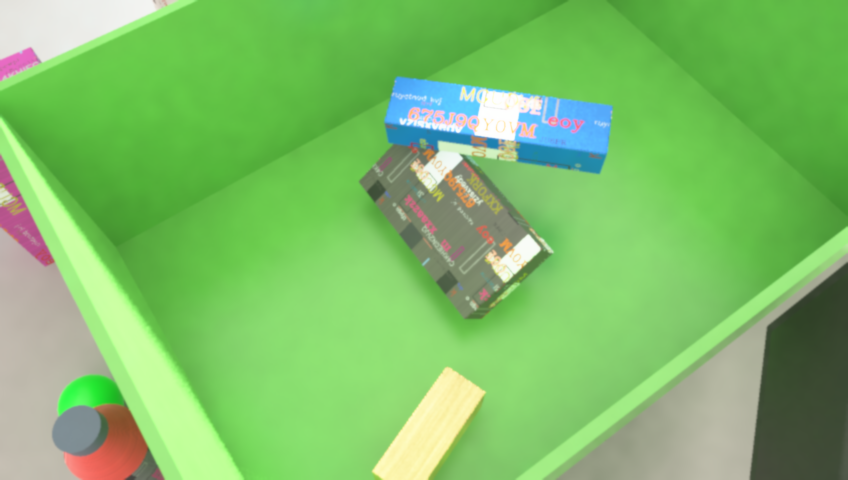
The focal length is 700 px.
The bottle at (104, 444) appears at a camera distance of 45.2 centimetres.
From the lens, the box at (456, 225) is about 59.7 centimetres away.
The box at (456, 225) and the bottle at (104, 444) sit about 31.1 centimetres from each other.
The spot at (181, 389) sits 51.6 centimetres from the camera.
Looking at the spot at (483, 359) and the spot at (709, 115), the one further back is the spot at (709, 115).
From the camera's viewpoint, the closer of the spot at (139, 339) and the spot at (652, 31) is the spot at (139, 339).
